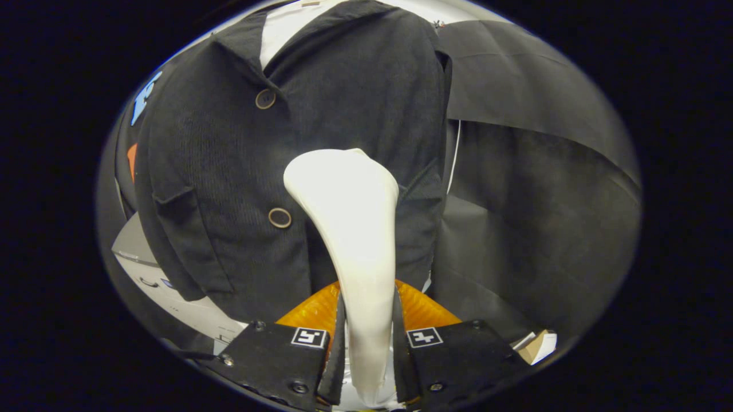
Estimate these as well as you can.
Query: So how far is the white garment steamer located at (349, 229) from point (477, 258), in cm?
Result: Approximately 81.4 cm.
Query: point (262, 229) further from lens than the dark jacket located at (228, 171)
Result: Yes.
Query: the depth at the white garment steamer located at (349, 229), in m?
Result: Approximately 0.119 m.
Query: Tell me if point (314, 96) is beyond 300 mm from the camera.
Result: No.
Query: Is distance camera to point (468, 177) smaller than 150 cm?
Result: Yes.
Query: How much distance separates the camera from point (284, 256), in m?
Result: Approximately 0.174 m.
